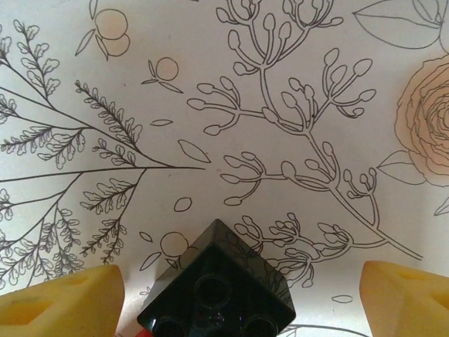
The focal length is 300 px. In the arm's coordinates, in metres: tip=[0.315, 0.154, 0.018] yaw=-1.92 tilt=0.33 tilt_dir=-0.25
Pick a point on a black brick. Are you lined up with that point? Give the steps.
Black brick: at (217, 291)
Spot straight below the gripper: (242, 278)
Error right in the picture: about -0.006 m
Error up in the picture: about 0.005 m (measured in the arm's xy plane; from this camera angle, the point appears below the landing spot)
Picture right, in the arm's axes = (cos(yaw), sin(yaw)) = (cos(-1.92), sin(-1.92)) = (-0.342, -0.940)
Picture up, in the arm's axes = (-sin(yaw), cos(yaw)) = (0.940, -0.342)
Move = error right * picture right + error up * picture up = -0.006 * (-0.342, -0.940) + 0.005 * (0.940, -0.342) = (0.007, 0.004) m
New position = tip + move = (0.315, 0.154) + (0.007, 0.004) = (0.322, 0.158) m
Distance to move = sqrt(0.007^2 + 0.004^2) = 0.008 m
Lined up (within 0.02 m)? 0.008 < 0.02, so yes
